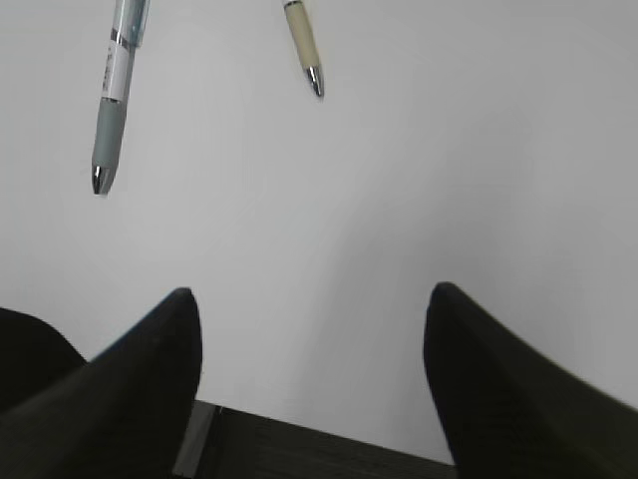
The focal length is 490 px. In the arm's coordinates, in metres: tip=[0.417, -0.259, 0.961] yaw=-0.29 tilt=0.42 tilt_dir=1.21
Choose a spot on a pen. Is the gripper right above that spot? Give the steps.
Pen: at (130, 19)
Going straight down, the gripper lands at: (302, 260)
Offset right in the image ≈ -0.097 m
Offset up in the image ≈ 0.140 m
Image right, in the arm's axes = (cos(yaw), sin(yaw)) = (cos(-0.29), sin(-0.29)) = (0.958, -0.286)
Image up, in the arm's axes = (-sin(yaw), cos(yaw)) = (0.286, 0.958)
Move = offset right × image right + offset up × image up = -0.097 × (0.958, -0.286) + 0.140 × (0.286, 0.958) = (-0.053, 0.162) m
Goal = tip + move = (0.417, -0.259) + (-0.053, 0.162) = (0.364, -0.097) m
Length of the move = √((-0.053)² + 0.162²) = 0.170 m
Lined up (within 0.02 m)? 0.170 ≥ 0.02, so no
